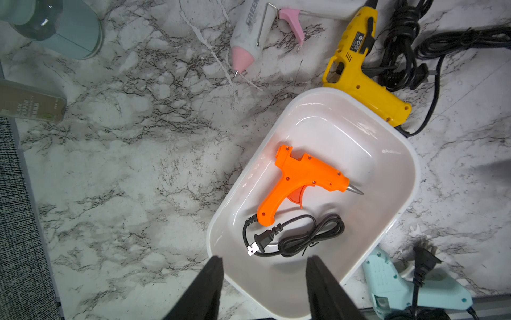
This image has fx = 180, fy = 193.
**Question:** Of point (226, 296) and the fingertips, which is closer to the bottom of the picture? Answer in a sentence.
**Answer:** Point (226, 296) is closer to the bottom edge than the fingertips.

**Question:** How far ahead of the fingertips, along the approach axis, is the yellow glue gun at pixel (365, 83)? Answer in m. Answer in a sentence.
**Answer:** Depth-wise, along the approach, the yellow glue gun at pixel (365, 83) lies in front of the fingers by 0.169 m.

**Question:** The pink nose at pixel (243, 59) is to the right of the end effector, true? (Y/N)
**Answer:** N

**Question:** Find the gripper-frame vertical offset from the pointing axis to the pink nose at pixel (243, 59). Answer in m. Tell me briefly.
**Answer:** The gripper should go 0.096 m up.

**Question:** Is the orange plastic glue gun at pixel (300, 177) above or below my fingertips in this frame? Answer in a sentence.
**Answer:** In the frame, the orange plastic glue gun at pixel (300, 177) is above the fingertips.

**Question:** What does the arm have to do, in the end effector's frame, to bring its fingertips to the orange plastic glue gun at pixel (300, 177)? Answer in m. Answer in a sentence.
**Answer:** You'd move 0.052 m to the right, 0.032 m down and 0.137 m forward.

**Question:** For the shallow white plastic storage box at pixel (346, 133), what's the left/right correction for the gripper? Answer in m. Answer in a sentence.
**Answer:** Taken left-right from the claw, the shallow white plastic storage box at pixel (346, 133) is located 0.114 m to the right.

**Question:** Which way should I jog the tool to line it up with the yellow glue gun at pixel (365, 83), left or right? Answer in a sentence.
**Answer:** For alignment with the yellow glue gun at pixel (365, 83), the direction of travel is right.

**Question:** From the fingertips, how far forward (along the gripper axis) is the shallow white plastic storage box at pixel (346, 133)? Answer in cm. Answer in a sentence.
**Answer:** Depth-wise, along the approach, the shallow white plastic storage box at pixel (346, 133) lies in front of the fingers by 16.8 cm.

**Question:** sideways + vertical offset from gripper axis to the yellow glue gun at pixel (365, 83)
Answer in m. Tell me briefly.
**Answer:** You'd move 0.125 m to the right and 0.071 m up.

